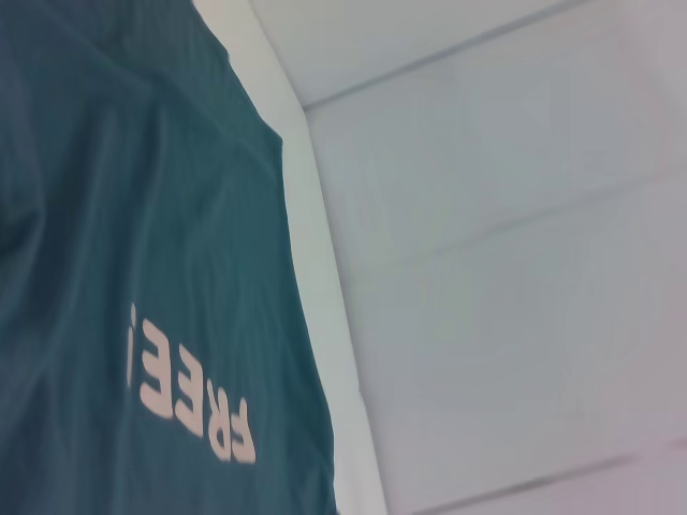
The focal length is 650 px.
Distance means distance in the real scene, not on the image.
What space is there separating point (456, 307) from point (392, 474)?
0.27 metres

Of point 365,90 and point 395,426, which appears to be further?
point 365,90

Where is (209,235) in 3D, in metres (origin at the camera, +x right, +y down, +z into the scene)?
(-0.102, -0.021, 0.525)

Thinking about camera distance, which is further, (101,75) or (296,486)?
(296,486)

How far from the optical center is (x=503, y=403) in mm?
914

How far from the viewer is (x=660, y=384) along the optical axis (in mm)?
859

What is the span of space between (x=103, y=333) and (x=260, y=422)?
0.21 meters

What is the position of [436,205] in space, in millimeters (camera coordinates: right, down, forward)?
(166, -94, 1088)

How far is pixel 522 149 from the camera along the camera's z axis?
107.3 centimetres

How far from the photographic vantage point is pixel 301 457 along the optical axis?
55.9 centimetres

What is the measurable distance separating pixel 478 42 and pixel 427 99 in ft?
0.45

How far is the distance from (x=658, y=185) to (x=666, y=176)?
0.02m

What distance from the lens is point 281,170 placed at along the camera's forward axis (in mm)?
846

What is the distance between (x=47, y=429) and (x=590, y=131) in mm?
974

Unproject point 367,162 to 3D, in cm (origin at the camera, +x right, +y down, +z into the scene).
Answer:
(5.6, -17.9, 117.4)

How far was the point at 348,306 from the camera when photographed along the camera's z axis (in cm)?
106.7

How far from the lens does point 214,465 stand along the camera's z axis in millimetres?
411

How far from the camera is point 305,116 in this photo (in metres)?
1.25

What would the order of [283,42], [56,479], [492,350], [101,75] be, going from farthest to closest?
[283,42], [492,350], [101,75], [56,479]

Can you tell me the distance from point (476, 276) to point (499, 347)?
120 mm

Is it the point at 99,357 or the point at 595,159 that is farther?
the point at 595,159

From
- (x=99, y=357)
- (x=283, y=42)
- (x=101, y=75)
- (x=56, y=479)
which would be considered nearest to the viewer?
(x=56, y=479)

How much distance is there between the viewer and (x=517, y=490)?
2.824 feet
